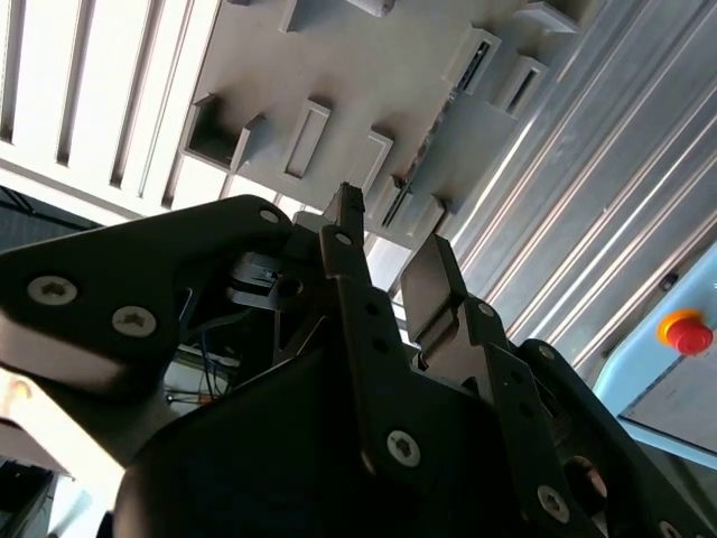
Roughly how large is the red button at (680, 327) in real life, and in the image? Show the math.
Physical span ≈ 3.6 cm
Opposite edges: (672, 313), (695, 355)
Apparent span = √((695 − 672)² + (355 − 313)²) = 48 px
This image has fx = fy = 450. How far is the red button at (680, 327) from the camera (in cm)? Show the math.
Distance from the camera = focal length × physical span ÷ apparent span = 450 × 3.6 ÷ 48 = 33.8 cm
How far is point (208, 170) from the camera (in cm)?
33.5
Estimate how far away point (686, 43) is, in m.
0.29
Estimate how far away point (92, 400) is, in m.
0.07
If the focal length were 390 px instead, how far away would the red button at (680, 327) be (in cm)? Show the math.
Distance from the camera = focal length × physical span ÷ apparent span = 390 × 3.6 ÷ 48 = 29.2 cm
